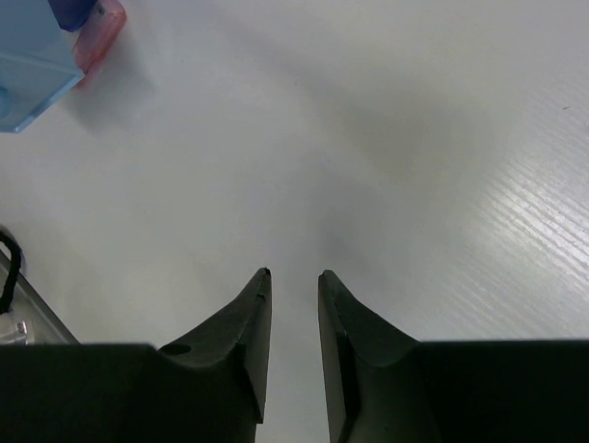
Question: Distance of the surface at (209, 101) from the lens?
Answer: That's 27.9 cm.

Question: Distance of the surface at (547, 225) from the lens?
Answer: That's 19.9 cm.

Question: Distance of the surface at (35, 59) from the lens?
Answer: That's 20.2 cm.

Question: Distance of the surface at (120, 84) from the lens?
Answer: That's 31.3 cm.

